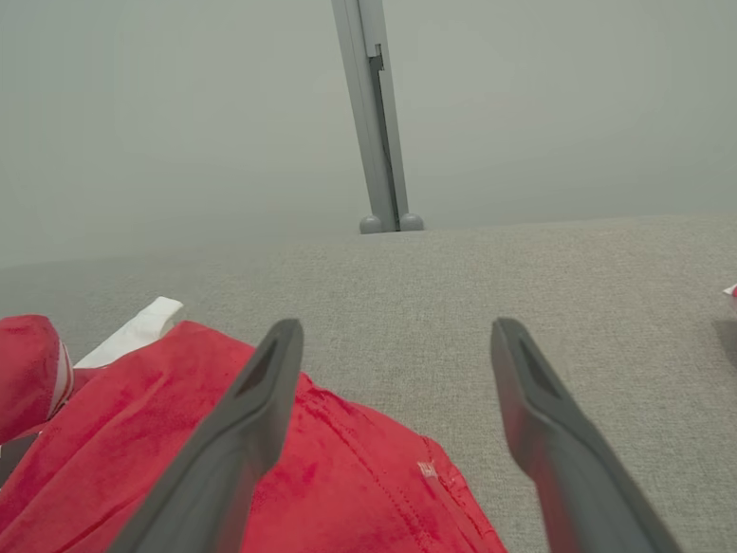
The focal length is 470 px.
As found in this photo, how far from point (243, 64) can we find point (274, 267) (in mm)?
421

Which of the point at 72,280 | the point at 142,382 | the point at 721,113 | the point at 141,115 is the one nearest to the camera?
the point at 142,382

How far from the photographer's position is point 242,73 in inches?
28.07

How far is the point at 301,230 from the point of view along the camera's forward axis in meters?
0.844

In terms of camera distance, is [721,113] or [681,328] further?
[721,113]

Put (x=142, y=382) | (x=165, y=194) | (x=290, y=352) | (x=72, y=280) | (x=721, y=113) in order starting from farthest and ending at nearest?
(x=165, y=194) → (x=721, y=113) → (x=72, y=280) → (x=142, y=382) → (x=290, y=352)

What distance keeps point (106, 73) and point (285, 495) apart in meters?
0.784

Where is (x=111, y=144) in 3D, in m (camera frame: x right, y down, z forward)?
(-0.440, -0.225, 0.816)

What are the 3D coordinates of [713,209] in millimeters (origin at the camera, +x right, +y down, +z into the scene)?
(524, -103, 687)

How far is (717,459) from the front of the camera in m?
0.204

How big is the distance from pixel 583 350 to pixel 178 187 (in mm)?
759

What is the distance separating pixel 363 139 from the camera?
0.741 meters

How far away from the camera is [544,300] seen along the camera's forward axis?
1.065ft

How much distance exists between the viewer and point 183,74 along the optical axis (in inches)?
28.66

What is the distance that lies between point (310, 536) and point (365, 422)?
55mm

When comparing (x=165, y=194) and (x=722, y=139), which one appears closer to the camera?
(x=722, y=139)

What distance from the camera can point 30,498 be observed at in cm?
20.5

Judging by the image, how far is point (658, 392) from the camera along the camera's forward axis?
0.242 metres

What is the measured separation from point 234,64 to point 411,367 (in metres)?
0.606

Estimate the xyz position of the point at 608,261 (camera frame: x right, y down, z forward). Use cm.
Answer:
(18.8, -1.2, 36.1)

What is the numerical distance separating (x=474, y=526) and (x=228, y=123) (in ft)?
2.370

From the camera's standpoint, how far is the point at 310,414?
0.231m
